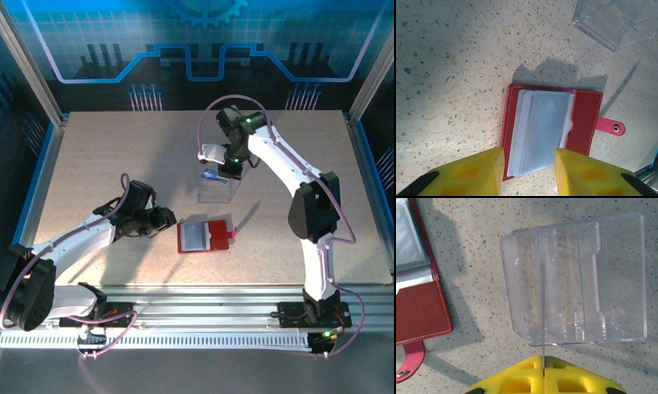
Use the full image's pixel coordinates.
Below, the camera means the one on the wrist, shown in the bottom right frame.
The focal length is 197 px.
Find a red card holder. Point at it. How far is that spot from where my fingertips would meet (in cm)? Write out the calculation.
Where the fingertips would meet: pixel (544, 366), depth: about 9.3 cm
Red card holder: pixel (410, 316), depth: about 20.5 cm
Ahead = object depth - fingertip depth = 20.5 - 9.3 = 11.2 cm
Right of the fingertips: about -13.9 cm
Down from the fingertips: about -1.0 cm
Total distance = sqrt(ahead^2 + right^2 + down^2) = sqrt(11.2^2 + (-13.9)^2 + (-1.0)^2) = 17.9 cm
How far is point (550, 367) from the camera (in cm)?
7.7
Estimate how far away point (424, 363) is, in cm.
22.3
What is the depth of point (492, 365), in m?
0.228
